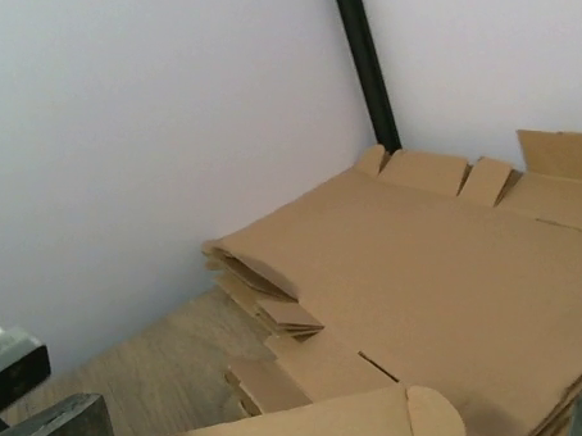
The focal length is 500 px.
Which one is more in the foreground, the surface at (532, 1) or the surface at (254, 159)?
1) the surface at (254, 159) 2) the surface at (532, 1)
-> 2
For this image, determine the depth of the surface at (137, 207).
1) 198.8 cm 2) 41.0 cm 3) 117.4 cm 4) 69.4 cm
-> 4
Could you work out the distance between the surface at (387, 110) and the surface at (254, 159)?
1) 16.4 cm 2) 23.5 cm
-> 2
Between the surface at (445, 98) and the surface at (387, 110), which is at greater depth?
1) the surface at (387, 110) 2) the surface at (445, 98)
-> 1
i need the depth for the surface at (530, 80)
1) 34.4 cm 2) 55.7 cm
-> 2
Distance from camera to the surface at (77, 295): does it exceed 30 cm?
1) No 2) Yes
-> 2
